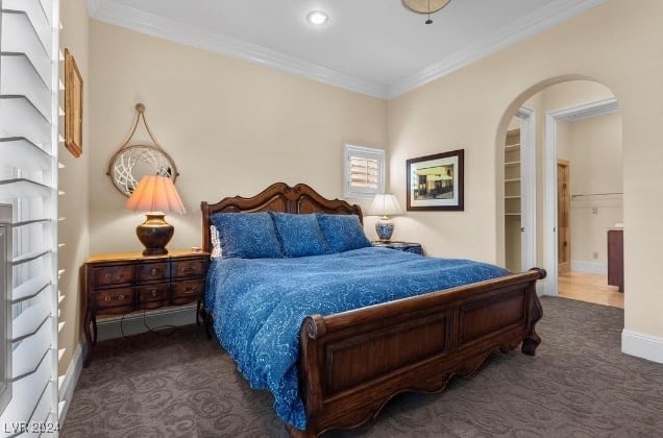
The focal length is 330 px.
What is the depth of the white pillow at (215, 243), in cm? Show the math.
Opposite edges: (215, 226), (216, 258)
True size: about 31.1 cm
Apparent size = sqrt((216 - 215)^2 + (258 - 226)^2) = 32 px
Distance from the camera = focal length * true size / apparent size = 330 * 31.1 / 32 = 320.7 cm
